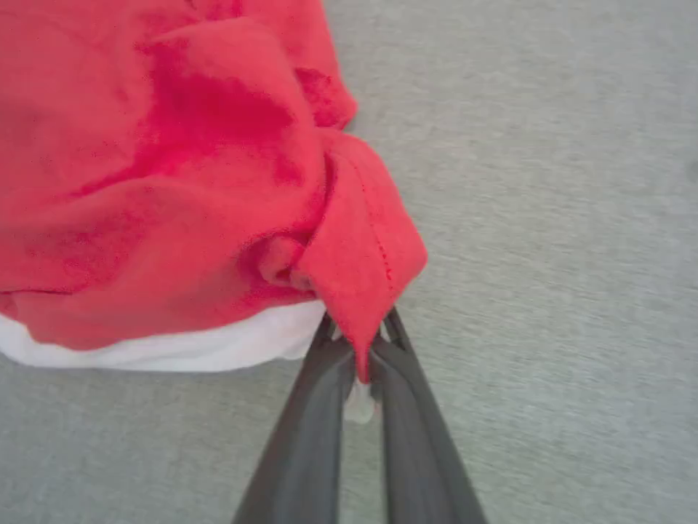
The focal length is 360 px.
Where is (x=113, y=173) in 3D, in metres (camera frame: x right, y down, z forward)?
(-0.100, -0.037, 0.149)

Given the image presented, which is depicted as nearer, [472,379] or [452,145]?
[472,379]

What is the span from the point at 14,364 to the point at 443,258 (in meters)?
0.19

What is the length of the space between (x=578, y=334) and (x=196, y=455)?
0.532 feet

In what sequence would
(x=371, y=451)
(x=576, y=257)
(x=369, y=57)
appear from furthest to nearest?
(x=369, y=57)
(x=576, y=257)
(x=371, y=451)

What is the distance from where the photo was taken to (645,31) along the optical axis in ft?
0.60

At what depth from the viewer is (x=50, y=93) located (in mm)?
150

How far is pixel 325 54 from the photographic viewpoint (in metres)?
0.16

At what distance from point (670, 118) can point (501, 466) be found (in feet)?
0.59

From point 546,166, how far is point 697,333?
0.09 meters

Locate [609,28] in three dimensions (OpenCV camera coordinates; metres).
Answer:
(0.137, -0.123, 0.183)

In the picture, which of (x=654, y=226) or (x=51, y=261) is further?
(x=654, y=226)

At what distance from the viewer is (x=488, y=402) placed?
14.2cm

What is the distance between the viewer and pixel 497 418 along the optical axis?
14.1 centimetres

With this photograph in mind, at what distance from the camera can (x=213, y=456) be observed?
5.57 inches

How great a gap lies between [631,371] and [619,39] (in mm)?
167

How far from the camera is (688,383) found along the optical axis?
139 mm

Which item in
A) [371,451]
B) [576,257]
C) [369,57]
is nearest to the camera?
[371,451]

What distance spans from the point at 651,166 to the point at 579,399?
111 millimetres

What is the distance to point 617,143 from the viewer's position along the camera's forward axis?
0.16m

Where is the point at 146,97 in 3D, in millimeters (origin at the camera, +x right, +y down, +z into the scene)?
(-91, -74, 158)

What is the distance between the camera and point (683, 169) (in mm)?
161

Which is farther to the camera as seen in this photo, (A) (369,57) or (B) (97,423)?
(A) (369,57)
